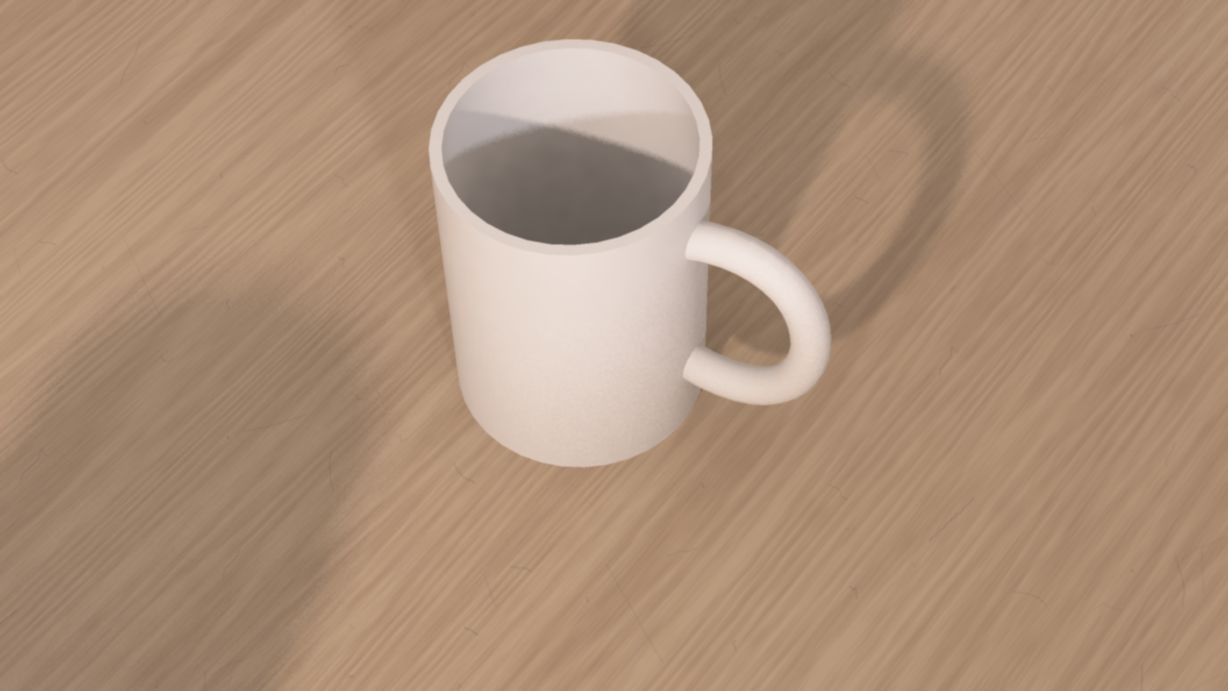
Work out how much farther the spot at (x=38, y=226) lies from the camera than the mug at (x=610, y=307) does.
[A] 509 mm
[B] 1117 mm
[C] 105 mm
[D] 232 mm
Answer:
[C]
For this photo, is the spot at (x=863, y=124) or the spot at (x=24, y=590) closer to the camera?
[A] the spot at (x=24, y=590)
[B] the spot at (x=863, y=124)
Answer:
[A]
How far is the spot at (x=389, y=244) from where the picture was taken?
[A] 1087 mm
[B] 605 mm
Answer:
[B]
Camera-to-spot at (x=589, y=440) range?
[A] 304 mm
[B] 997 mm
[C] 1805 mm
[D] 550 mm
Answer:
[D]
Tell me how far into the scene the spot at (x=881, y=218) sits, measured from the camera.
[A] 861 mm
[B] 607 mm
Answer:
[B]
At what distance from the camera does the spot at (x=138, y=481) appear?
[A] 560 mm
[B] 356 mm
Answer:
[A]
Please estimate how far the spot at (x=389, y=244) lies from the spot at (x=863, y=124).
[A] 144 mm
[B] 86 mm
Answer:
[A]
